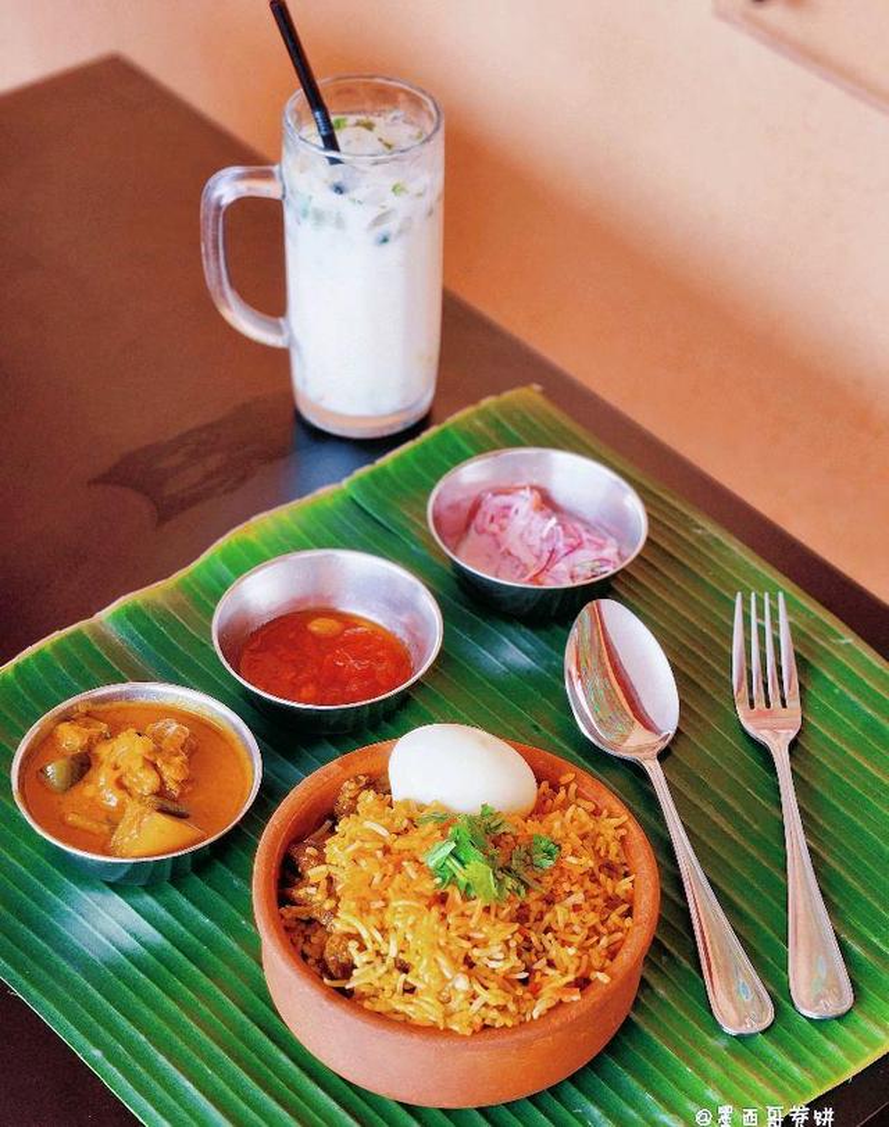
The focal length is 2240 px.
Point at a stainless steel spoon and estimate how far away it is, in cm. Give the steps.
Pixel: (641, 733)
Edge pixels: (591, 603), (749, 1029)
Apparent size = √((749 − 591)² + (1029 − 603)²) = 454 px
Real size ≈ 17.0 cm
Depth = focal length × real size ÷ apparent size = 2240 × 17.0 ÷ 454 = 83.9 cm
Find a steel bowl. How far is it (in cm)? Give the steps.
Pixel: (139, 695)
Edge pixels: (59, 851), (220, 703)
Apparent size = √((220 − 59)² + (851 − 703)²) = 219 px
Real size ≈ 7.7 cm
Depth = focal length × real size ÷ apparent size = 2240 × 7.7 ÷ 219 = 78.8 cm
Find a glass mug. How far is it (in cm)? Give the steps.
Pixel: (349, 253)
Edge pixels: (349, 75), (349, 437)
Apparent size = 437 − 75 = 362 px
Real size ≈ 14.6 cm
Depth = focal length × real size ÷ apparent size = 2240 × 14.6 ÷ 362 = 90.3 cm
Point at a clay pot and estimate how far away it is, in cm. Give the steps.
Pixel: (434, 1048)
Edge pixels: (259, 928), (622, 1020)
Apparent size = √((622 − 259)² + (1020 − 928)²) = 374 px
Real size ≈ 11.9 cm
Depth = focal length × real size ÷ apparent size = 2240 × 11.9 ÷ 374 = 71.3 cm
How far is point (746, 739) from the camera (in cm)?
84.2
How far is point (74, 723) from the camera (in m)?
0.795
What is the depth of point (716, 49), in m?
1.174
